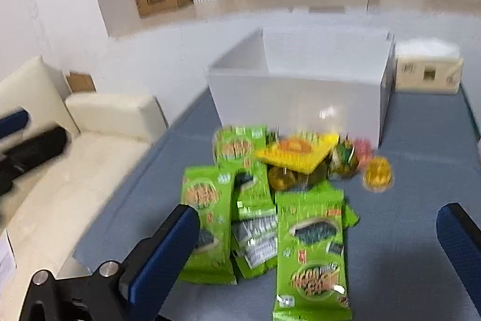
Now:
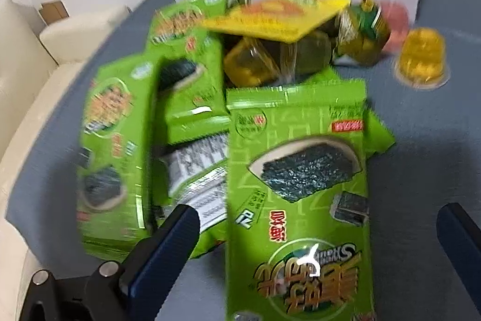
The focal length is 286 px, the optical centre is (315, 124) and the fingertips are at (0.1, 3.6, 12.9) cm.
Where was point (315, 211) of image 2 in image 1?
[319, 249]
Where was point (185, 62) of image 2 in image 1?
[245, 174]
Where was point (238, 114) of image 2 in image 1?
[282, 206]
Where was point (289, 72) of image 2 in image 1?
[303, 183]
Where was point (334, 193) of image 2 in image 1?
[328, 241]
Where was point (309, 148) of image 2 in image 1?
[317, 223]
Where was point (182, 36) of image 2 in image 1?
[240, 157]
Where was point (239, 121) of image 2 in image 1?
[283, 210]
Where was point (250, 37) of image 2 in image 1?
[285, 166]
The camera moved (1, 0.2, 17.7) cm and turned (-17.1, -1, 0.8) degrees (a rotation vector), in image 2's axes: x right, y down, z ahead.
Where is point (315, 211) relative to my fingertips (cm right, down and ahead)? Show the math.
In image 1: (319, 249)
Lens distortion: too large to triangulate
Depth ≈ 13.1 cm
Right of the camera = (x − centre x) × depth ÷ focal length = (315 − 315) × 13.1 ÷ 286 = 0.0 cm
Down from the camera = (y − centre y) × depth ÷ focal length = (211 − 124) × 13.1 ÷ 286 = 4.0 cm
From the fingertips = (right, down, depth) − fingertips = (0.0, 4.0, 13.1) − (0.1, 3.6, 12.9) = (-0.1, 0.4, 0.2) cm
Would closing now pinch that exact spot? yes
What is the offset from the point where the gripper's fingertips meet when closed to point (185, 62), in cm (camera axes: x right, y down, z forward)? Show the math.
In image 1: (245, 174)
Lens distortion: too large to triangulate
Depth ≈ 18.9 cm
Right of the camera ≈ -9.4 cm
Down from the camera ≈ -4.5 cm
From the fingertips = (right, down, depth) − fingertips = (-9.4, -4.5, 18.9) − (0.1, 3.6, 12.9) = (-9.5, -8.1, 6.0) cm
Would closing now pinch that exact spot? no
